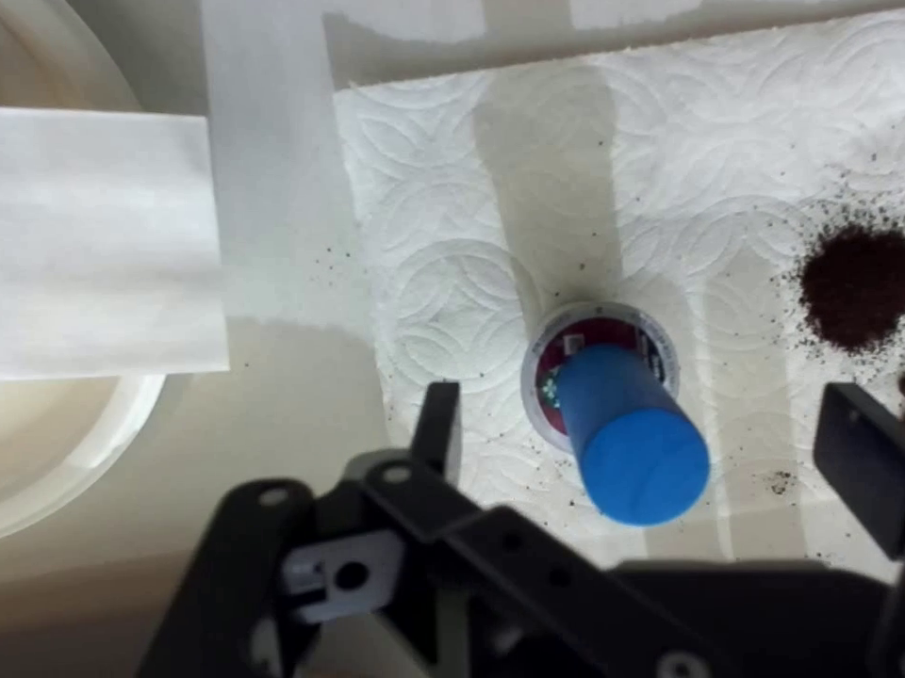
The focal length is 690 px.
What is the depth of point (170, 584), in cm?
27.3
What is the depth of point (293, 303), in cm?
25.1
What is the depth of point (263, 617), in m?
0.084
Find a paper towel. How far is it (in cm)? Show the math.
Location: (60, 271)
Endpoints: (63, 110), (63, 377)
Span in pixels = 377 − 110 = 267 px
Actual span ≈ 8.0 cm
Depth = focal length × actual span / span in pixels = 690 × 8.0 / 267 = 20.7 cm
